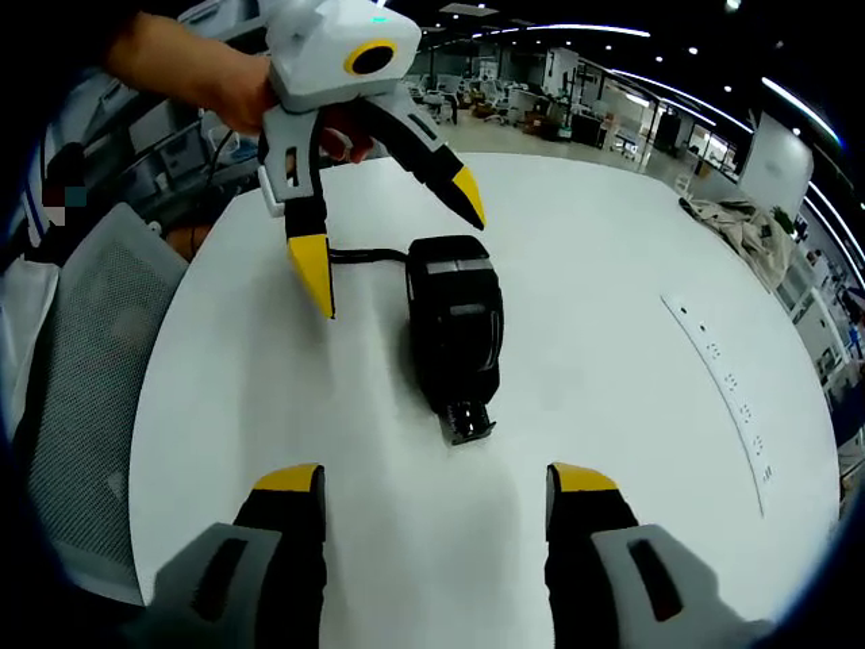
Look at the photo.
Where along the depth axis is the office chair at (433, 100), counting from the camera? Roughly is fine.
I'd estimate 342 centimeters.
